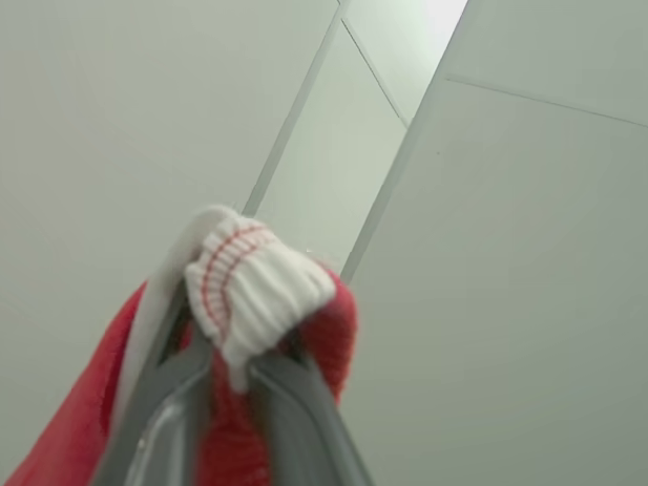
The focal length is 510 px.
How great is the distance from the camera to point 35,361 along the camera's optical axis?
851mm

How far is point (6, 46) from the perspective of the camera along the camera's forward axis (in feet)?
1.951

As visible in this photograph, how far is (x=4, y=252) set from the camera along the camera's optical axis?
71.0 cm

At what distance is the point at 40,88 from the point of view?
63.3 centimetres

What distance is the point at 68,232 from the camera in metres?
0.784

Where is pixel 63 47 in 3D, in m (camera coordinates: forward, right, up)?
(0.627, -0.336, 0.256)

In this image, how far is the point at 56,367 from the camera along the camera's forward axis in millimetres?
904

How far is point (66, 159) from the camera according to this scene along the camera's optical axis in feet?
2.375

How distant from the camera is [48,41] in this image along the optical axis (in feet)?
2.014

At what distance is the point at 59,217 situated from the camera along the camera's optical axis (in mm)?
764
